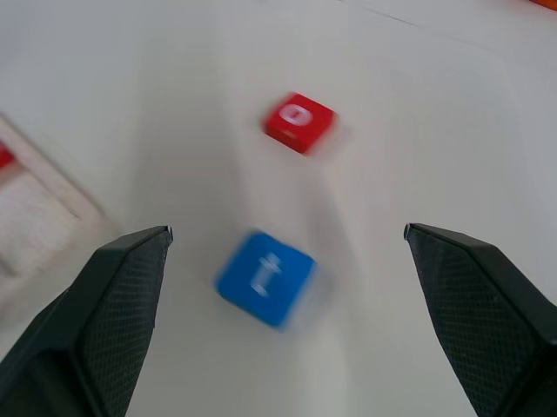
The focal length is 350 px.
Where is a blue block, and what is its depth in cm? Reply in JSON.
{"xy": [264, 278], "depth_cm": 13.2}
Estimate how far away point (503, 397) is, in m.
0.062
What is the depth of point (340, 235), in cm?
15.0
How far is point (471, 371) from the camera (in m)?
0.071
